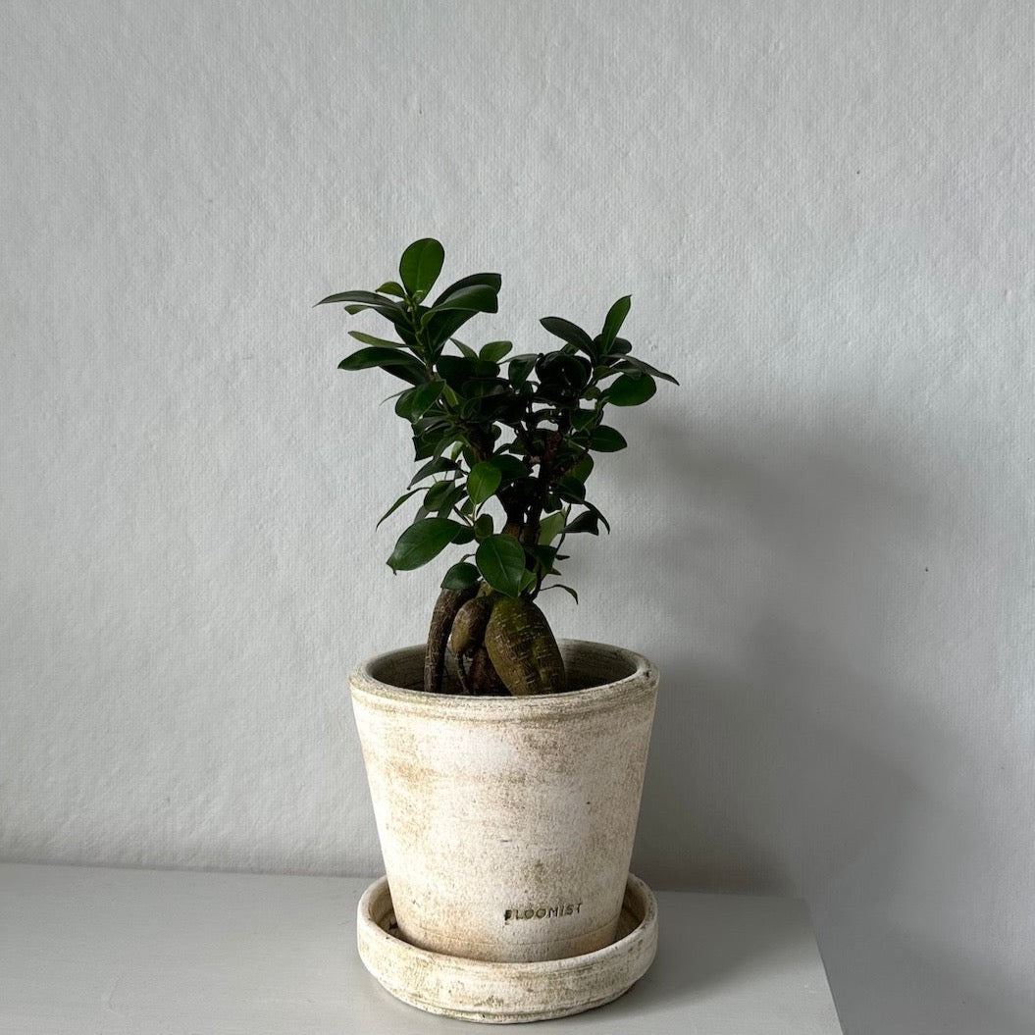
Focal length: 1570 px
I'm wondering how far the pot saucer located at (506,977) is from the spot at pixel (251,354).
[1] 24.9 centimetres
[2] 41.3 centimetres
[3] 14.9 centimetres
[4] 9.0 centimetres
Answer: 2
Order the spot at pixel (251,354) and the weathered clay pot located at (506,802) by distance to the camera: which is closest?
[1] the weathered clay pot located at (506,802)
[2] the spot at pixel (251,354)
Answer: 1
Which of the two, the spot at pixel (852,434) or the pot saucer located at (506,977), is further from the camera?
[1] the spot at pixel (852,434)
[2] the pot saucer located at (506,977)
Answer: 1
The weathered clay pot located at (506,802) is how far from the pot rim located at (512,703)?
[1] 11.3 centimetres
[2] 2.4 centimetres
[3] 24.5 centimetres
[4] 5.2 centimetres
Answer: 4
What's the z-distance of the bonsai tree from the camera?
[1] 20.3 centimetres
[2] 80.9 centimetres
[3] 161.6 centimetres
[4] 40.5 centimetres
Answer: 2
